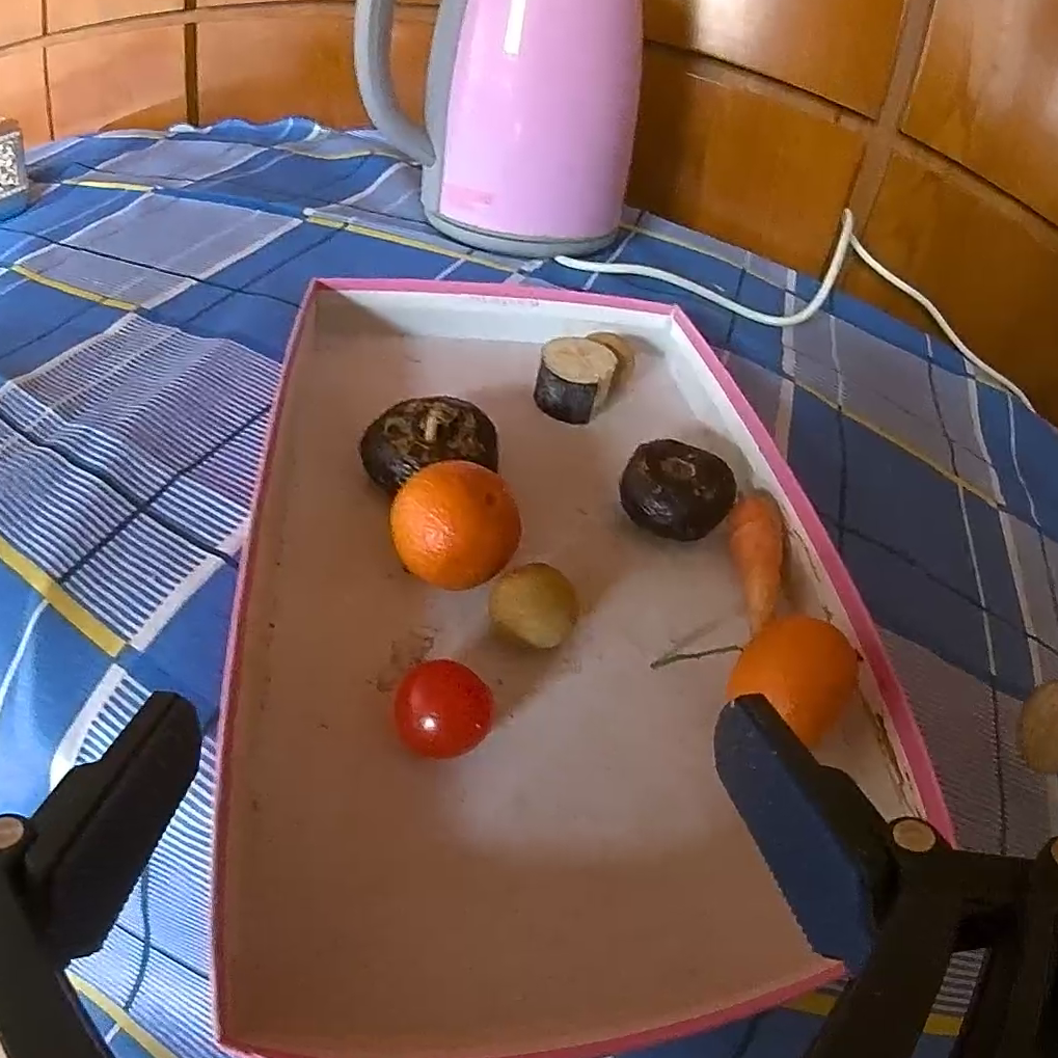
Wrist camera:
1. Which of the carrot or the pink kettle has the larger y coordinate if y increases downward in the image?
the carrot
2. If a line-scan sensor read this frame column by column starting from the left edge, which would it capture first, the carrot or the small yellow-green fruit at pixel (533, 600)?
the small yellow-green fruit
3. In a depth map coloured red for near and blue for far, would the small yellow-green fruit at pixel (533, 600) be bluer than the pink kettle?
no
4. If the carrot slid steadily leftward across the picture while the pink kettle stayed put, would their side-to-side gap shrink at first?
yes
